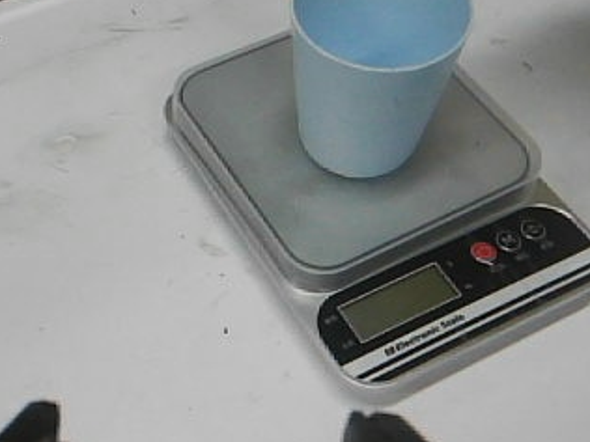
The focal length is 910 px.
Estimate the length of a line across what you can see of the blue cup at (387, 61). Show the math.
Actual span ≈ 6.6 cm
Opposite edges: (294, 61), (456, 61)
Span in pixels = 456 - 294 = 162 px
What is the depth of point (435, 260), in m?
0.427
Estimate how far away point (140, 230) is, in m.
0.466
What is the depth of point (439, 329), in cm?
40.8
